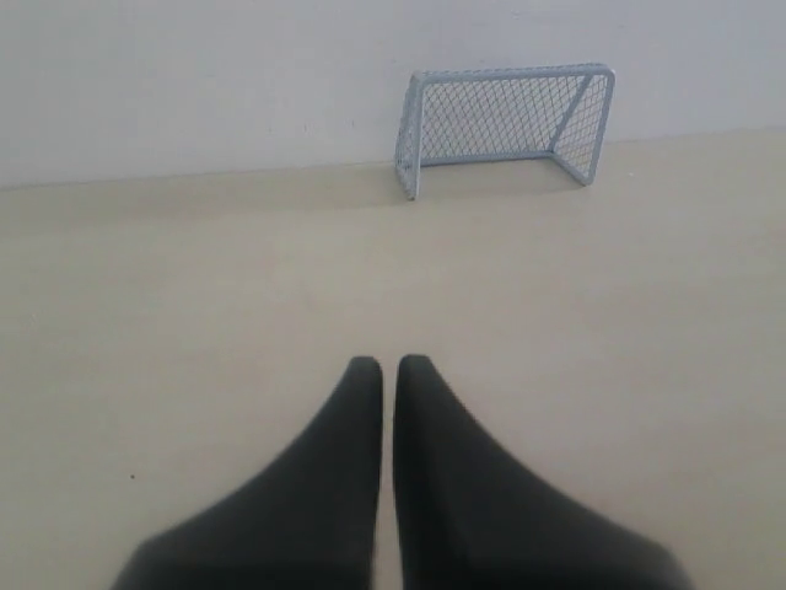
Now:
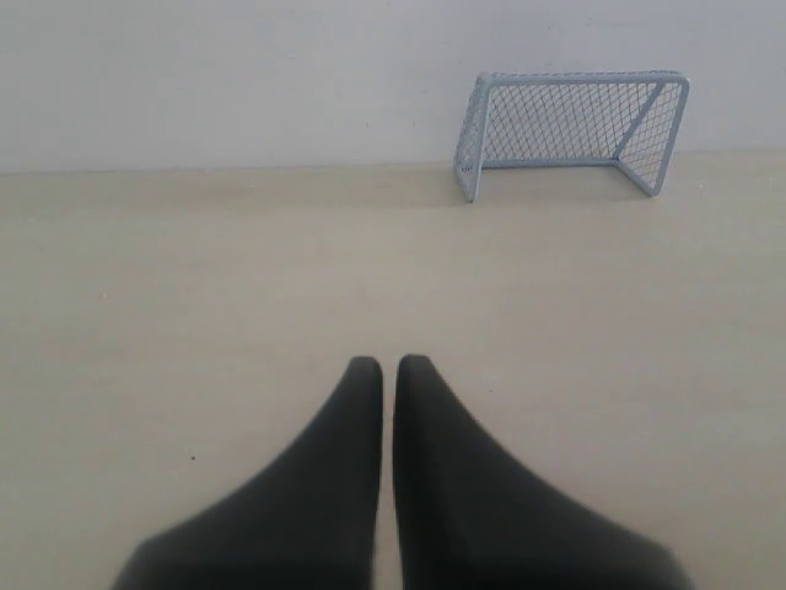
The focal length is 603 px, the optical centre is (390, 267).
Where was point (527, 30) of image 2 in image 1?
[457, 27]
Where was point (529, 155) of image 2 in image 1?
[468, 151]
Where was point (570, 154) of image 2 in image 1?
[507, 148]
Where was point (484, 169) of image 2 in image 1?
[423, 166]
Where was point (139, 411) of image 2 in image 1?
[77, 436]
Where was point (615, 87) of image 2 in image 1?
[546, 81]
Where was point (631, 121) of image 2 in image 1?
[563, 113]
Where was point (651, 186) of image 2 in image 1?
[585, 176]
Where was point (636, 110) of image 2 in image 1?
[567, 102]
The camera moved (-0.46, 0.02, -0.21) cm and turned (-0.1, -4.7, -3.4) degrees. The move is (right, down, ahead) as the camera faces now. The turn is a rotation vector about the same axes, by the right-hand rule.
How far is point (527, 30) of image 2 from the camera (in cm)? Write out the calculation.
Match in image 1: (457, 27)
Lens distortion: small
Without the rotation = (457, 27) rotated by (0.1, 4.7, 3.4) degrees = (522, 28)
Shift in x = 522 - 527 = -5 px, too small to triangulate
Depth by eye ~ 62.7 cm
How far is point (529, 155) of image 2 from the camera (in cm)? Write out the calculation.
Match in image 1: (468, 151)
Lens distortion: small
Without the rotation = (468, 151) rotated by (0.1, 4.7, 3.4) degrees = (526, 155)
Shift in x = 526 - 529 = -3 px, too small to triangulate
Depth by eye ~ 68.9 cm
